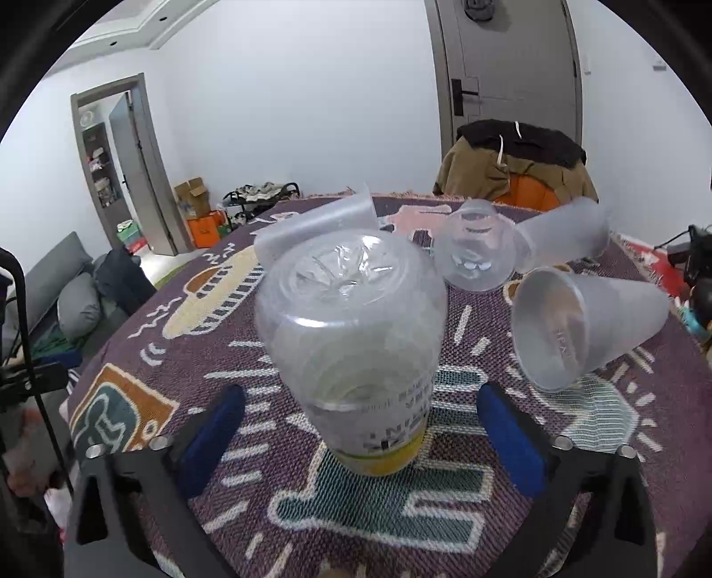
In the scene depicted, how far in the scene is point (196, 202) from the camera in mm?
2131

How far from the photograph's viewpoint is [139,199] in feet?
7.180

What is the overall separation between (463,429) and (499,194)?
98.2 centimetres

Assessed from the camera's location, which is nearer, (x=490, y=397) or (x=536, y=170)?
(x=490, y=397)

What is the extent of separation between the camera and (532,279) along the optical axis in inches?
6.82

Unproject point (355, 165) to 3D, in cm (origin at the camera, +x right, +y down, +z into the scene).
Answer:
(-3.3, -94.5, 167.3)

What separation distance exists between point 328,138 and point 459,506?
1.940 m

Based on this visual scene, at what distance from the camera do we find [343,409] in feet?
0.260

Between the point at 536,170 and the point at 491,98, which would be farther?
the point at 491,98

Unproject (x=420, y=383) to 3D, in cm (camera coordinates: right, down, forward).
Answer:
(1.9, 2.5, 8.3)

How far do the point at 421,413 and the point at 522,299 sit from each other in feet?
0.480

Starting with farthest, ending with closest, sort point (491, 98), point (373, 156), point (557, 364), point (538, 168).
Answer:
point (373, 156) > point (491, 98) > point (538, 168) > point (557, 364)

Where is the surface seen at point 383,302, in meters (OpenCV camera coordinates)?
(0.006, -0.001, 0.073)

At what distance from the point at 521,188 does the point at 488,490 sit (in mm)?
1026

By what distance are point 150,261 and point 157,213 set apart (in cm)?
71.2

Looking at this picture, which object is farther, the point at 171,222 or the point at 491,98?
the point at 171,222

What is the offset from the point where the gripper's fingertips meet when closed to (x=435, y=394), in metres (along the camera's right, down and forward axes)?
(0.053, 0.028, 0.057)

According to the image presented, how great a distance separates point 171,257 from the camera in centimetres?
252.6

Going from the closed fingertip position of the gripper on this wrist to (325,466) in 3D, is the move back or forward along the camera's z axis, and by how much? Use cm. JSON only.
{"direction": "forward", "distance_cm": 2.5}

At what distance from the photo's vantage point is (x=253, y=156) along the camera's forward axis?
5.953ft

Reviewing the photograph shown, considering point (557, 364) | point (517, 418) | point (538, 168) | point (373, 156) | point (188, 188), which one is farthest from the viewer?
point (188, 188)

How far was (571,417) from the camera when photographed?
0.475 feet

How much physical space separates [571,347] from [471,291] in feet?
0.465

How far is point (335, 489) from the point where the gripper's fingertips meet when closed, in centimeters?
8.0

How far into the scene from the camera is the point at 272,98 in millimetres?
1457

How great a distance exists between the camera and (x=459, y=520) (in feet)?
0.373

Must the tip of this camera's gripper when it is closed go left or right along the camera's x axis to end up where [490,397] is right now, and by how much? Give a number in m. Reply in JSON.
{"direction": "right", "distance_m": 0.051}
